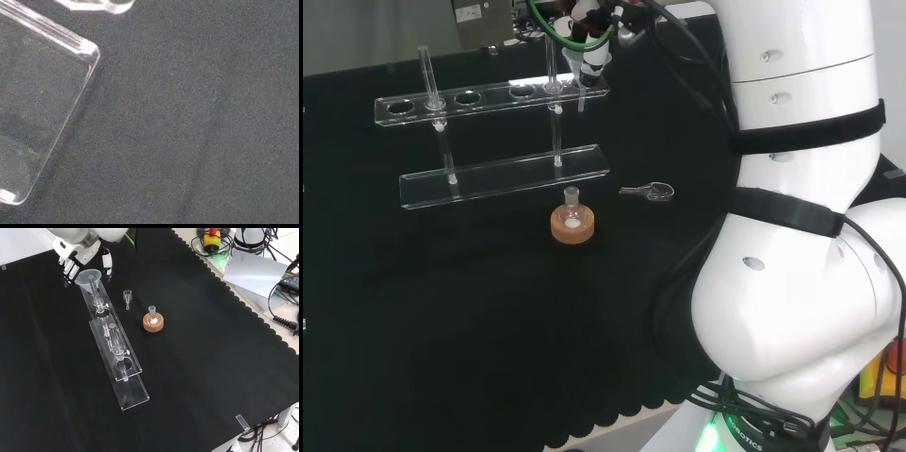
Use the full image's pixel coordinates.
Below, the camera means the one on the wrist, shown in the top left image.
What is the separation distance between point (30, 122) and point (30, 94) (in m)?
0.01

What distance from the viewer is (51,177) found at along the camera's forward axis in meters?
0.33

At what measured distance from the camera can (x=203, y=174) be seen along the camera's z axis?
0.36 m

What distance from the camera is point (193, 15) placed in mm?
389

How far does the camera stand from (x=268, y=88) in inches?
15.32

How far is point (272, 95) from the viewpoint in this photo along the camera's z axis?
388 mm

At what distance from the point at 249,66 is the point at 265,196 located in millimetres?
78

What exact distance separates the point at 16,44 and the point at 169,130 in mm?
90

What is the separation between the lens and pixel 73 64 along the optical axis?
35.5 centimetres

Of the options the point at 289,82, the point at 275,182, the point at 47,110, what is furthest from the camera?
the point at 289,82

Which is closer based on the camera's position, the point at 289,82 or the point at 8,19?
the point at 8,19

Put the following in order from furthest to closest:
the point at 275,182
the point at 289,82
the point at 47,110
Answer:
1. the point at 289,82
2. the point at 275,182
3. the point at 47,110

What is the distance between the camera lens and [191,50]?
0.38 m

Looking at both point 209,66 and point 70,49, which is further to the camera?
point 209,66

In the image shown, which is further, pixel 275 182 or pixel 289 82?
pixel 289 82

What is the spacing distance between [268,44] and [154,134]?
0.316ft

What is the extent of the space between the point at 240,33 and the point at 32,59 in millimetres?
125

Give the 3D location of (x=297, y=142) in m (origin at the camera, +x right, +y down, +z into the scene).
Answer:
(0.087, 0.018, 0.384)

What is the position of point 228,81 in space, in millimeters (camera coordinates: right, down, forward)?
(46, -18, 382)

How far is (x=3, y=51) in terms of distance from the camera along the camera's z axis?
0.34 m

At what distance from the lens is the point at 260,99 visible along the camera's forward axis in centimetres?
38.5

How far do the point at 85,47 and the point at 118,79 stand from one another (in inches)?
0.94

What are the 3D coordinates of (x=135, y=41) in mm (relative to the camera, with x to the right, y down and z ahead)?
(-7, -39, 372)
